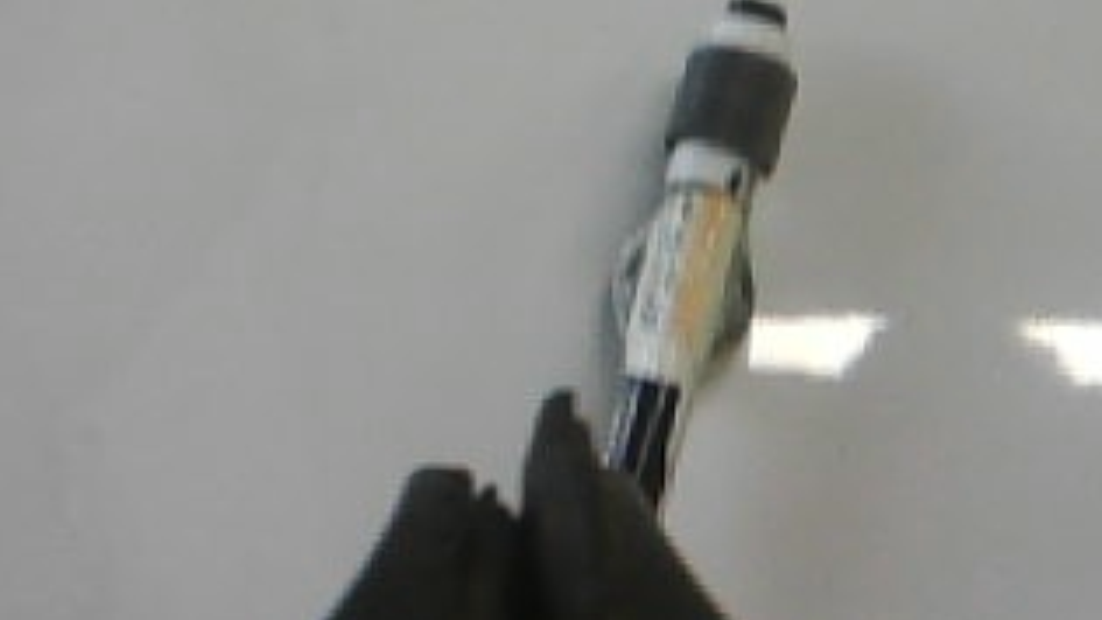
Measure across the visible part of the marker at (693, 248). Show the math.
Real span ≈ 2.3 cm
Edges: (637, 234), (746, 261)
Span in pixels = √((746 - 637)² + (261 - 234)²) = 112 px
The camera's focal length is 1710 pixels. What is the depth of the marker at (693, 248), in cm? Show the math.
Depth = focal length · real span / span in pixels = 1710 · 2.3 / 112 = 35.1 cm
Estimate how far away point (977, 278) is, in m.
0.364
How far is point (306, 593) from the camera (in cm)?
36.2
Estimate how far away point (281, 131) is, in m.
0.380
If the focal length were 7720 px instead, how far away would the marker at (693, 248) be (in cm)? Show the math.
Depth = focal length · real span / span in pixels = 7720 · 2.3 / 112 = 158.5 cm
